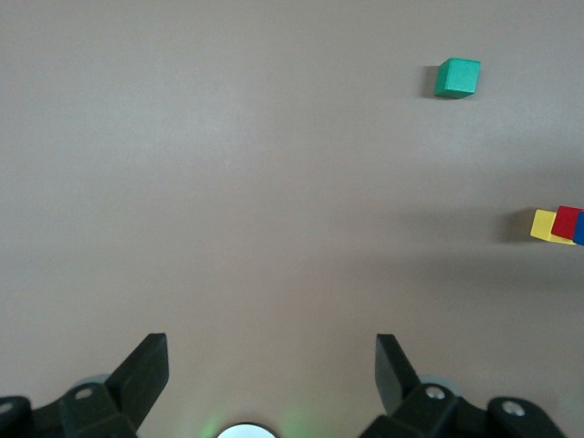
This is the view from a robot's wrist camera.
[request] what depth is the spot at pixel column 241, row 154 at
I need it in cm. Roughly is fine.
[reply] Close to 63cm.
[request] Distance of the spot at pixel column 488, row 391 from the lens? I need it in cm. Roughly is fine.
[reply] Somewhere near 70cm.
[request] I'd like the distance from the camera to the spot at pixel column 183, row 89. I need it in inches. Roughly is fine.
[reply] About 24in from the camera.
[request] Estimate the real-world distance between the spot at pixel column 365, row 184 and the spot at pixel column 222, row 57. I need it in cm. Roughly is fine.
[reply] They're about 33cm apart.
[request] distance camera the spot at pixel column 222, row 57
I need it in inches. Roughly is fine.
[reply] Somewhere near 24in.
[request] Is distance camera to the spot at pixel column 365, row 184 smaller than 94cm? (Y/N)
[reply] Y
